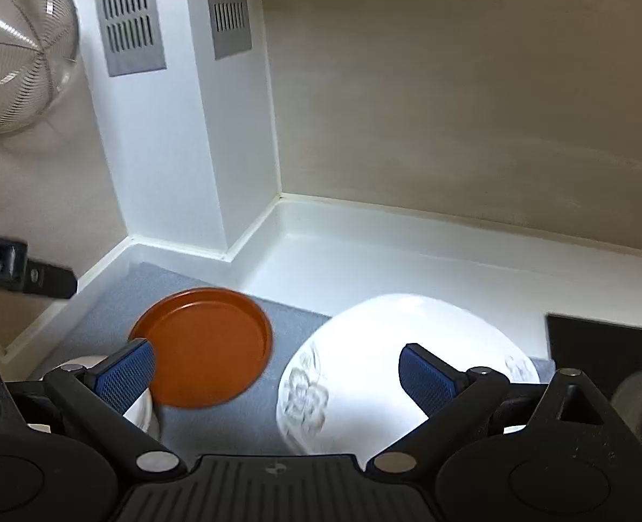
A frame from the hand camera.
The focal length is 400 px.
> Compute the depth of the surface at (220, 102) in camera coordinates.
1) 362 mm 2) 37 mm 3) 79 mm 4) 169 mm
1)
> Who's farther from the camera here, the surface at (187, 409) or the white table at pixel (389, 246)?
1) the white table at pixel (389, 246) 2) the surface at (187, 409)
1)
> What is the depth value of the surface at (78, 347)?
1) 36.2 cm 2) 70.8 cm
1)
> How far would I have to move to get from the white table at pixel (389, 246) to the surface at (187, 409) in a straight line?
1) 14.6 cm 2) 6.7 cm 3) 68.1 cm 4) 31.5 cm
4)
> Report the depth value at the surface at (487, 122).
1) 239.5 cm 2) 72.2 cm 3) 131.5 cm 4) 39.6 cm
4)
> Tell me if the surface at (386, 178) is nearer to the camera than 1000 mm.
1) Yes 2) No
1)
